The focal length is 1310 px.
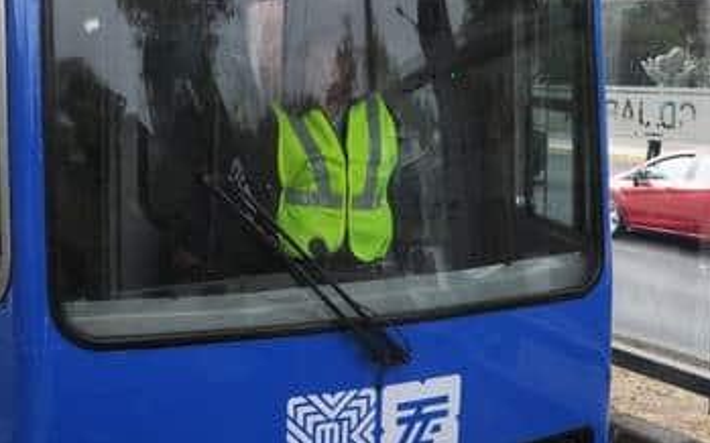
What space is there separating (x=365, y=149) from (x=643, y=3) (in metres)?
5.78

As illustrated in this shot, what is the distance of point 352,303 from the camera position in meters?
3.45

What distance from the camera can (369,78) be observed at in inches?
141

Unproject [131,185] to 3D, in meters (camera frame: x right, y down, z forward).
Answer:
(-0.55, -0.09, 3.24)

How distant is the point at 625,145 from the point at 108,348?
257 inches

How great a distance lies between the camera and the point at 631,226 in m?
9.48

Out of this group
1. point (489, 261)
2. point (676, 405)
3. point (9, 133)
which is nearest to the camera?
point (9, 133)

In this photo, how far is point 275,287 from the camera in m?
3.39

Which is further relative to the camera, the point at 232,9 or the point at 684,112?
the point at 684,112

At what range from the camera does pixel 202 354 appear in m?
3.26

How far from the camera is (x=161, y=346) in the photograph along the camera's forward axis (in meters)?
3.21

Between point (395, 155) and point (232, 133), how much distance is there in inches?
19.7

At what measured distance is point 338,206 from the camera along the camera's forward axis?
3.51 m

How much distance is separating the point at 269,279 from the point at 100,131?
0.57 metres

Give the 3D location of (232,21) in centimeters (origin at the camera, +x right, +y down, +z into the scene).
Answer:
(-31, -52, 336)

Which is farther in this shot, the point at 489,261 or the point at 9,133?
the point at 489,261

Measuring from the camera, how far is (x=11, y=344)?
3.13 meters

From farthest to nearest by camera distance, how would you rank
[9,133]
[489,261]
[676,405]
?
[676,405] → [489,261] → [9,133]

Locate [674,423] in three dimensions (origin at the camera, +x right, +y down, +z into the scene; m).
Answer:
(1.83, 1.16, 7.56)

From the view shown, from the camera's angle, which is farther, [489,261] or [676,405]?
[676,405]

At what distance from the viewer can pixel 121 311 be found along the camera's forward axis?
321cm

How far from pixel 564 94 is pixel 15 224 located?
5.69ft

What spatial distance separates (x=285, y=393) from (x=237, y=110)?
0.73 meters
